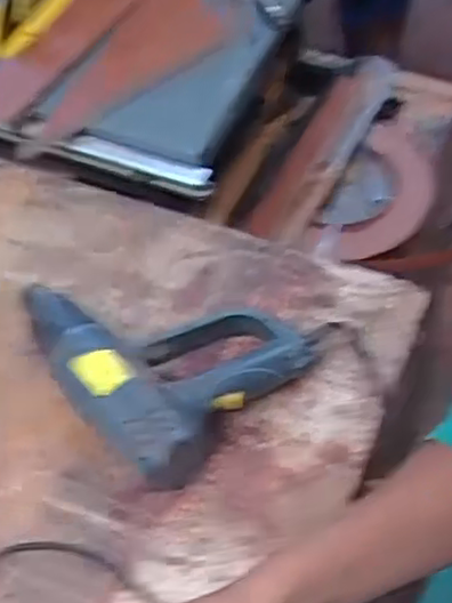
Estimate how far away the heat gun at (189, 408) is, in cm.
73.7
